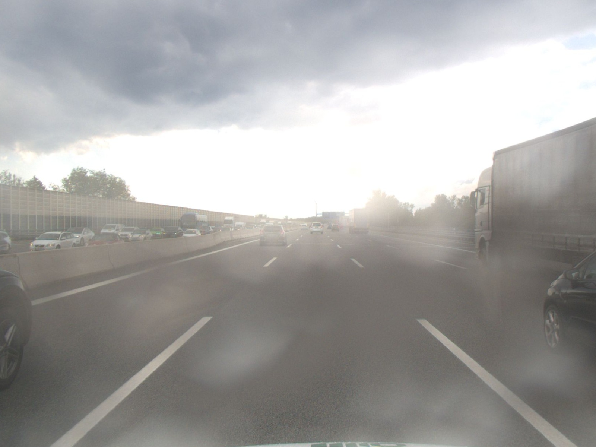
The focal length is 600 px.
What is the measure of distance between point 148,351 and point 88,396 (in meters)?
1.91

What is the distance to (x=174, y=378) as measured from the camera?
619 cm

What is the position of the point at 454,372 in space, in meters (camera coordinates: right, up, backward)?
(1.66, -1.51, -6.33)

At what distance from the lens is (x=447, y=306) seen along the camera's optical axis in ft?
38.1

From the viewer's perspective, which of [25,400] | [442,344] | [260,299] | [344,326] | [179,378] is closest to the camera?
[25,400]

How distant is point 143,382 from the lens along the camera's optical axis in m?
6.03

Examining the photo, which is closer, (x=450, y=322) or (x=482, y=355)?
(x=482, y=355)

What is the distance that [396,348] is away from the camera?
767cm

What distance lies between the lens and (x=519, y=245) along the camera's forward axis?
20647 millimetres

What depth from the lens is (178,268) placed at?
21752 millimetres

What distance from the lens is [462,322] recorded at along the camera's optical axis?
9.65 m

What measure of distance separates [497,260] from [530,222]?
11.5 feet

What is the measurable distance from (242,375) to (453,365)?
7.72 ft

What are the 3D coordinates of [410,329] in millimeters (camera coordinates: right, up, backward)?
(1700, -1526, -9005)

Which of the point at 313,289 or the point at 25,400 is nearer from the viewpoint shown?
the point at 25,400

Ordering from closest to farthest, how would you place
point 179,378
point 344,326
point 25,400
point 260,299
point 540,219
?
point 25,400 < point 179,378 < point 344,326 < point 260,299 < point 540,219

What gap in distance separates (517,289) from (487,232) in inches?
340

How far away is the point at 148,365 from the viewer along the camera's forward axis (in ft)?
22.1

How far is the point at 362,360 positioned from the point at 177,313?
181 inches

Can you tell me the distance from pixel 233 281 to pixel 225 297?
12.2ft

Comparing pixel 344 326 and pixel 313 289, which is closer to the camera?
pixel 344 326

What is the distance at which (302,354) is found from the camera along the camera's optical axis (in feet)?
24.0

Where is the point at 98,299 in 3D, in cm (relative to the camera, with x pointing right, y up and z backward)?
(-415, -150, -1275)
